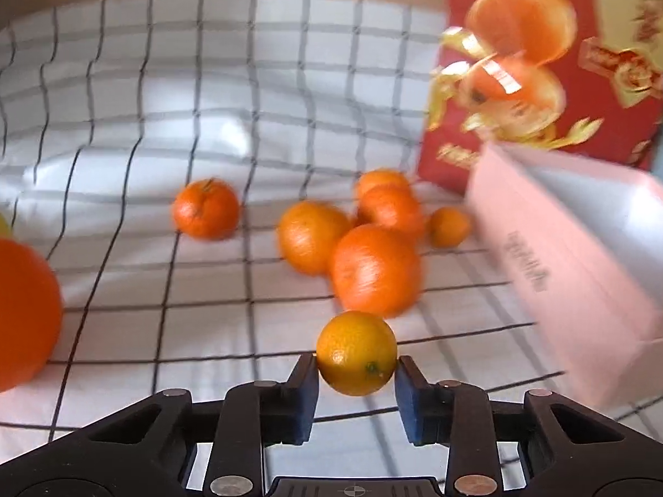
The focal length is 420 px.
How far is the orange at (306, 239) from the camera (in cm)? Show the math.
True size ~ 4.0 cm
Opposite edges: (292, 267), (325, 203)
Apparent size = sqrt((325 - 292)**2 + (267 - 203)**2) = 72 px
Distance = focal length * true size / apparent size = 420 * 4.0 / 72 = 23.3 cm
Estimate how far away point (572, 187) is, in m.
0.319
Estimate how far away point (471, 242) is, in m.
0.299
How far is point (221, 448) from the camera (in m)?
0.068
